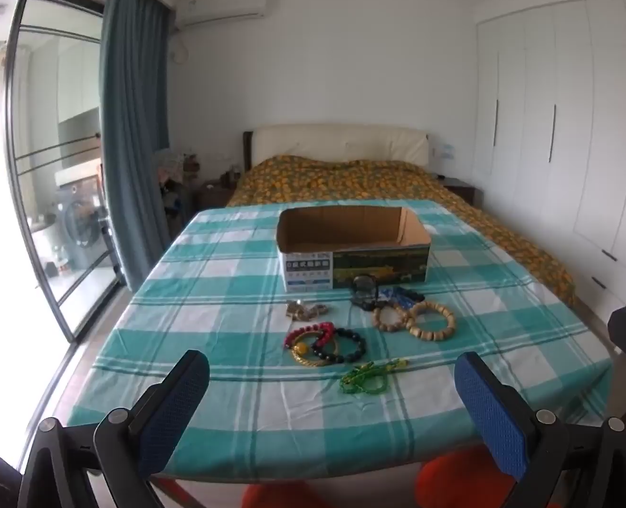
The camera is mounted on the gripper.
How far from the camera would you say the point at (338,57) is in m? Number only.
2.29
Which of the bed seen at (381,179) and the teal checked tablecloth seen at (238,288) is the camera farther from?
bed
What's the depth to the open cardboard box seen at (355,250) in m? Number only.
0.50
Estimate how far from the lens the watch seen at (364,290) is. Answer in m. Number only.
0.52
